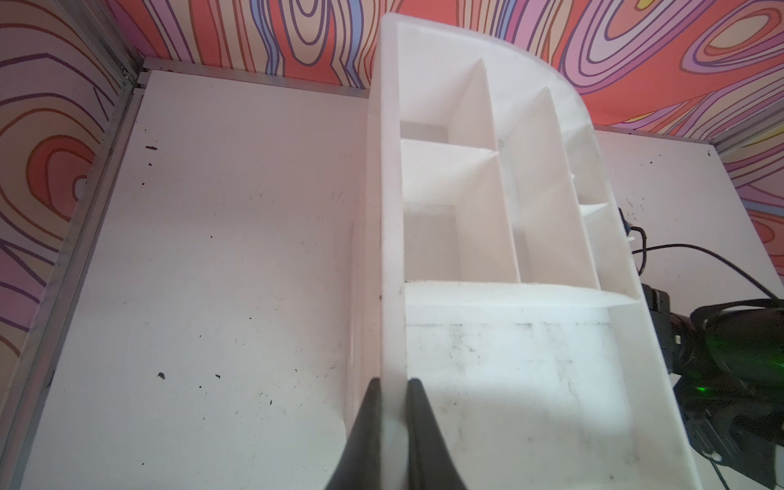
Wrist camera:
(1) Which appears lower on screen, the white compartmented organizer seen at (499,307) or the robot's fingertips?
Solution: The robot's fingertips
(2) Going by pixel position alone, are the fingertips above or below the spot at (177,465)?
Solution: Above
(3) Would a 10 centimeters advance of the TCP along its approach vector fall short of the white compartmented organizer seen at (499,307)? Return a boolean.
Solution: False
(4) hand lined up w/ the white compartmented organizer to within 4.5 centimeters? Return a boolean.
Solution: False
